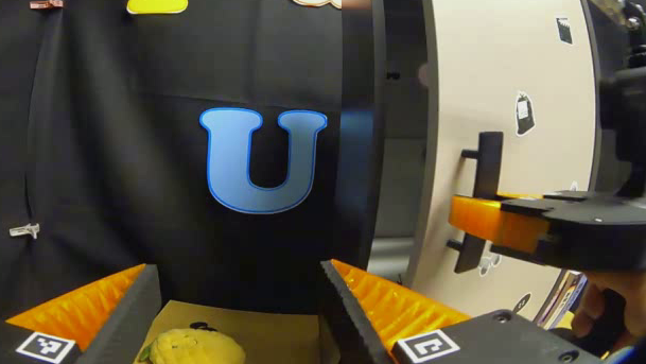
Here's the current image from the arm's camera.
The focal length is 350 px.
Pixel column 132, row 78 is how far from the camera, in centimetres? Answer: Around 74.4 cm.
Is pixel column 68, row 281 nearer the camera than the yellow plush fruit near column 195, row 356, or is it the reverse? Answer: The yellow plush fruit near column 195, row 356.
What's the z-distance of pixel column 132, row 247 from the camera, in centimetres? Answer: Around 83.3 cm.
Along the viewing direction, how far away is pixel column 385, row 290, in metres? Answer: Around 0.137 m.
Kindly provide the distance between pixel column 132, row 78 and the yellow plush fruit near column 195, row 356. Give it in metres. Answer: Around 0.777 m.
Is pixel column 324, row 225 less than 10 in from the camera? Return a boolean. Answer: False
